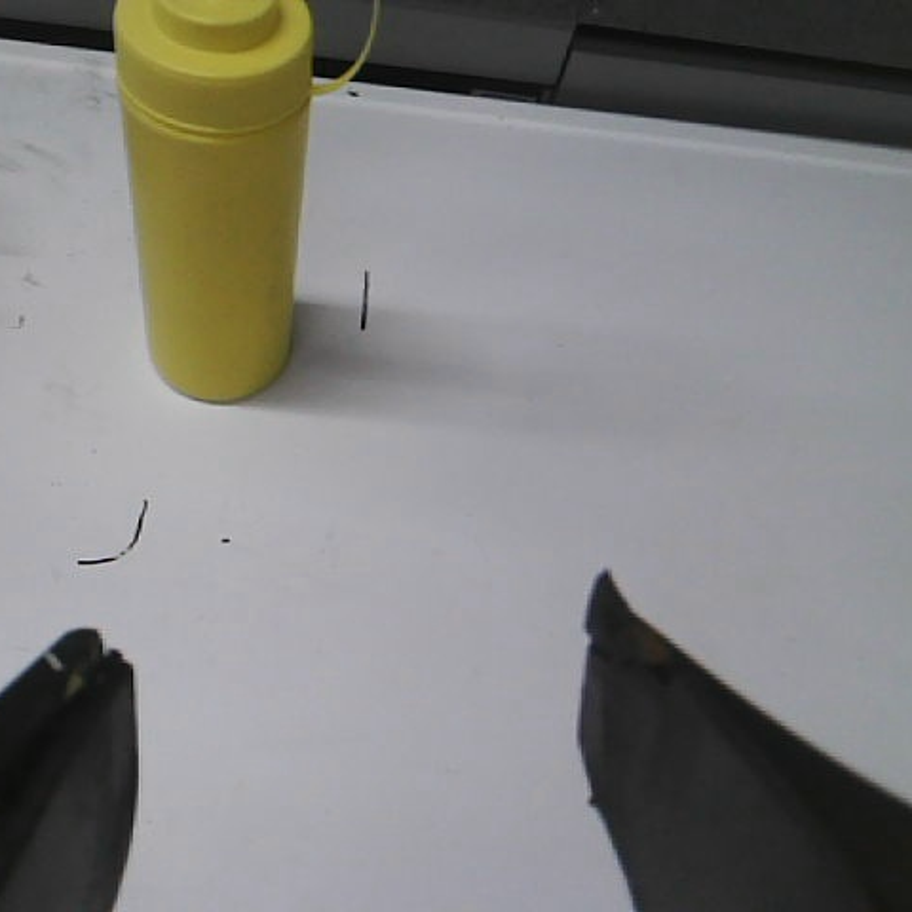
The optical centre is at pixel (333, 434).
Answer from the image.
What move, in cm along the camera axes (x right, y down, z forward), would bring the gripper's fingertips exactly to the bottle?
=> (-3.8, -13.7, 15.6)
